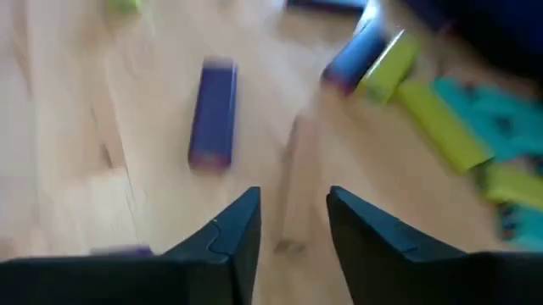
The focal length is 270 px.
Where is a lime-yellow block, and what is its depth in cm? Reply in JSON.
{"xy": [467, 152], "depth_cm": 18.4}
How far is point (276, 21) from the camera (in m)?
0.252
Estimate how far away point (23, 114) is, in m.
0.171
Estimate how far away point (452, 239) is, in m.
0.162
